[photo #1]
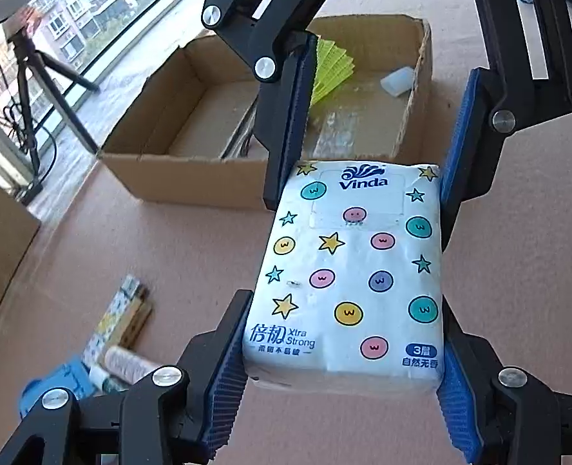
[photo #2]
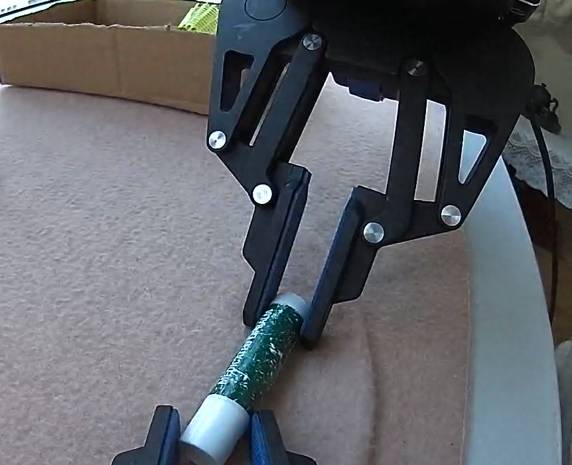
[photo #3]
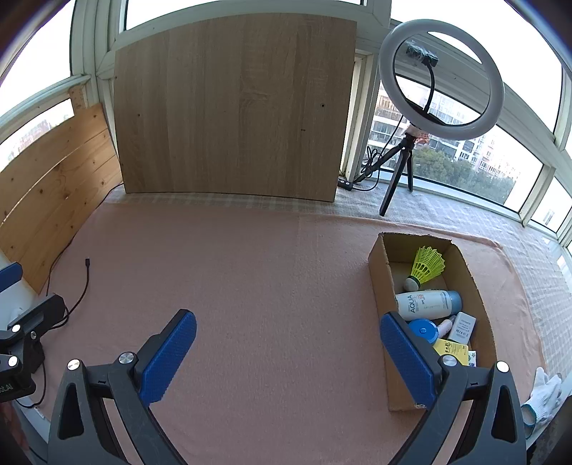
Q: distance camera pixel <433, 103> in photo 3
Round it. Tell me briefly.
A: Estimated at 33cm.
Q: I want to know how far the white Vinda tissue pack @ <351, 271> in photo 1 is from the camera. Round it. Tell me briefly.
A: Approximately 10cm.
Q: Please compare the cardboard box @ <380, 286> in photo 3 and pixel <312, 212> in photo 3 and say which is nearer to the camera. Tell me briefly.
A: Closer: the cardboard box @ <380, 286> in photo 3
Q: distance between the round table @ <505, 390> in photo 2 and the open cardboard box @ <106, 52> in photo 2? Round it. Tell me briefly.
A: About 33cm, straight-line.
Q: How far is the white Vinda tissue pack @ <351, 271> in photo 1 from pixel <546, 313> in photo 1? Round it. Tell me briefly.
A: Roughly 16cm in a straight line.
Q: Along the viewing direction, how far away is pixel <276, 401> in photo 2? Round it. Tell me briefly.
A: Maybe 13cm.
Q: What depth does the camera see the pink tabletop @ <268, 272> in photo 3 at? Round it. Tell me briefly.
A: Close to 34cm.
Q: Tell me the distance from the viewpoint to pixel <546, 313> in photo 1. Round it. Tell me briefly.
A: Looks like 18cm.
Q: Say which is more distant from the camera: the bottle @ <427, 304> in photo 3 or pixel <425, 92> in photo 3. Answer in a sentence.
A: I'd go with pixel <425, 92> in photo 3.
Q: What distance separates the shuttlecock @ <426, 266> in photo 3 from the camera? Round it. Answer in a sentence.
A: It's roughly 30cm from the lens.
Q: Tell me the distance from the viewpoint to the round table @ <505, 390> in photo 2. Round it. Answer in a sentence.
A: I'd estimate 15cm.
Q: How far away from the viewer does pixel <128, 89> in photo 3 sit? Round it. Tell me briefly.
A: 31cm from the camera.
